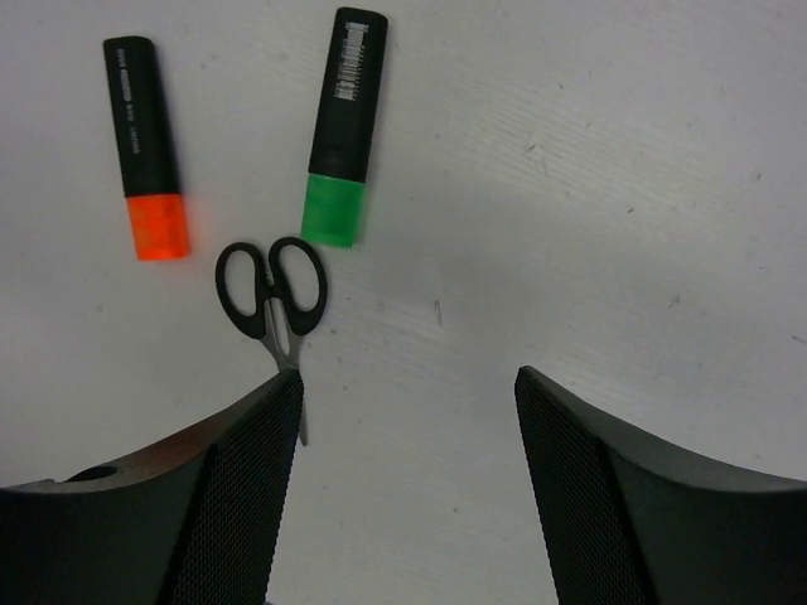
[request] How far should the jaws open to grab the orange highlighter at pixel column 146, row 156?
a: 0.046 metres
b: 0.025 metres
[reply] b
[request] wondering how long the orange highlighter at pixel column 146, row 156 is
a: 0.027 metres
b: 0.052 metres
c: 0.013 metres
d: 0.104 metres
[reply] d
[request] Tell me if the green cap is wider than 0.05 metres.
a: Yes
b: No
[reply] b
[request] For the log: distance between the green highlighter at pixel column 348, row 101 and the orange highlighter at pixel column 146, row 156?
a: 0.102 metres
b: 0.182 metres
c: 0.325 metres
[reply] a
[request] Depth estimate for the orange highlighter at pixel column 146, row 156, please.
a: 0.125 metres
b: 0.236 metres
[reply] b
